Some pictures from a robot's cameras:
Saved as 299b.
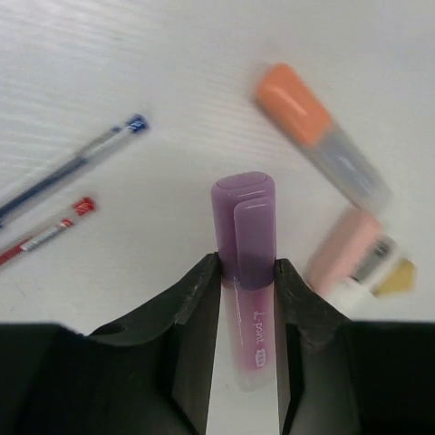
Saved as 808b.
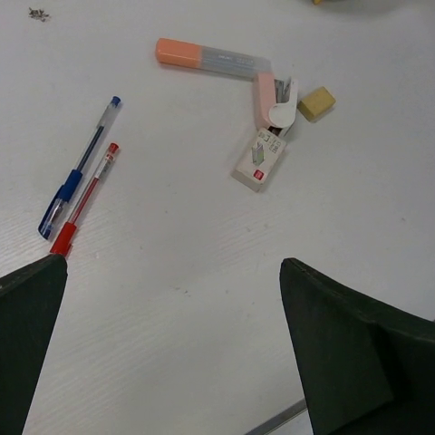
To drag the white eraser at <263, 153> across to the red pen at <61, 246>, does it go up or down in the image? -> down
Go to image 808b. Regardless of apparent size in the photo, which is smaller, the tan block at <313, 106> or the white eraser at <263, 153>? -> the tan block
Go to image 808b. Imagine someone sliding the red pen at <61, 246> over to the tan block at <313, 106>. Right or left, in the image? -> right
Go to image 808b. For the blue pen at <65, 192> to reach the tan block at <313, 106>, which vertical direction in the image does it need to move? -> up
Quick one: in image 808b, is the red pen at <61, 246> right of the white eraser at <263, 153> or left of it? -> left
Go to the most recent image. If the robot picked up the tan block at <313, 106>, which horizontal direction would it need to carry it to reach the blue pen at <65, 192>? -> left
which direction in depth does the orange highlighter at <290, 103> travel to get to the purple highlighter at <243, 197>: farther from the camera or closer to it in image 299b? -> closer
